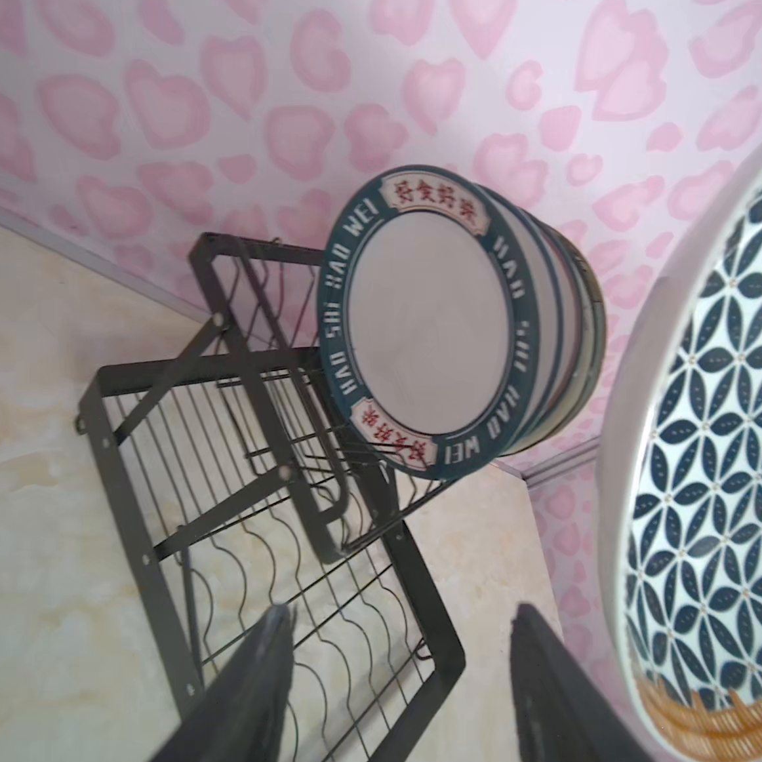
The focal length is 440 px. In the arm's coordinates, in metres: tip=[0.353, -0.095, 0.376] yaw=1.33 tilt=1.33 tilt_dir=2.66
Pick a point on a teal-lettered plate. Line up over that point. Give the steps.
Teal-lettered plate: at (427, 319)
Where the gripper would land: (7, 759)
Error right in the image ~ 0.079 m
Error up in the image ~ 0.212 m
Image right, in the arm's axes = (cos(yaw), sin(yaw)) = (cos(1.33), sin(1.33)) = (0.238, 0.971)
Image up, in the arm's axes = (-sin(yaw), cos(yaw)) = (-0.971, 0.238)
Move = error right * image right + error up * image up = 0.079 * (0.238, 0.971) + 0.212 * (-0.971, 0.238) = (-0.187, 0.127) m
Target = tip + move = (0.353, -0.095) + (-0.187, 0.127) = (0.166, 0.032) m
Distance to move = sqrt((-0.187)**2 + 0.127**2) = 0.226 m
Already lined up (within 0.02 m)? 0.226 >= 0.02, so no
